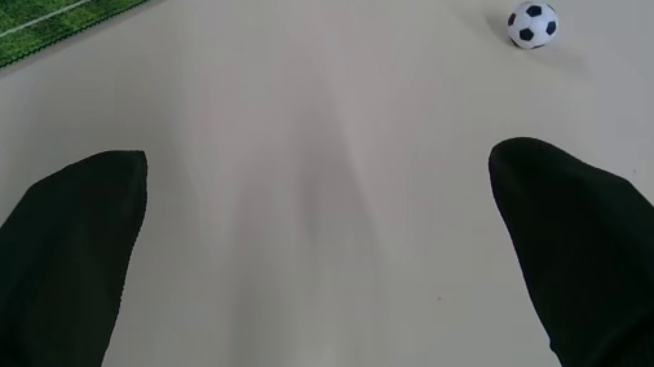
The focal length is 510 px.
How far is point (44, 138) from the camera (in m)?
0.17
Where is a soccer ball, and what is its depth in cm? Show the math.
Pixel: (531, 26)
Edges: (507, 25), (559, 25)
Span in pixels = 559 - 507 = 52 px
Real span ≈ 2.5 cm
Depth = focal length * real span / span in pixels = 510 * 2.5 / 52 = 24.5 cm
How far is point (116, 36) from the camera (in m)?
0.21
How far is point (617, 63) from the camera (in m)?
0.26
